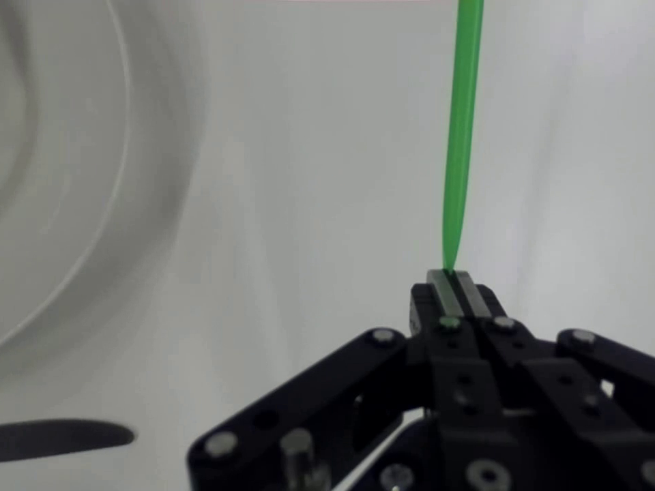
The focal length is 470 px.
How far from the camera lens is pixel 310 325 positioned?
0.823ft

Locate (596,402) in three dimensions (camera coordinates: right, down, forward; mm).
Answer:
(52, 30, 87)

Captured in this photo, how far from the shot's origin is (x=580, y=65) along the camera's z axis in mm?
283

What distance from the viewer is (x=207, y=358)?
24.1 cm

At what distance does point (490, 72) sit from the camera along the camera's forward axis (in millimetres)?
269

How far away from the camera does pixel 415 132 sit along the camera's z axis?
26.0 centimetres

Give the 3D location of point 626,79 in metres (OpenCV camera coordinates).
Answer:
(0.193, -0.108, 0.290)

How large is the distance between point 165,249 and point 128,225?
0.02m

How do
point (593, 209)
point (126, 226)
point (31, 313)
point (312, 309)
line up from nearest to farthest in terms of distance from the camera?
1. point (31, 313)
2. point (126, 226)
3. point (312, 309)
4. point (593, 209)

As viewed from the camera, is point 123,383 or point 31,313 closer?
point 31,313

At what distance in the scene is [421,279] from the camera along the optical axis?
264mm

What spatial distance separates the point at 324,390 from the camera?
99mm

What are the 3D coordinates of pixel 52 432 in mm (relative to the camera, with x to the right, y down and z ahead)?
(-128, 87, 228)

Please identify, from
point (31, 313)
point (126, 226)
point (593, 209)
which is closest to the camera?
point (31, 313)

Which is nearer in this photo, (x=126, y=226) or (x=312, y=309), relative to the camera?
(x=126, y=226)

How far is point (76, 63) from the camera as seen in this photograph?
0.21 m

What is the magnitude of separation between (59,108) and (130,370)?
12.4cm

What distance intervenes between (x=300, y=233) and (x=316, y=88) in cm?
7.7

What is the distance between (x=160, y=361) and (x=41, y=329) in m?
0.05

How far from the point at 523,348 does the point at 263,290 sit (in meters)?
0.15

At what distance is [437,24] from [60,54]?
0.623ft

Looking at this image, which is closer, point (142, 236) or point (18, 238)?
point (18, 238)

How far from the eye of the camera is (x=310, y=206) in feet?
0.82
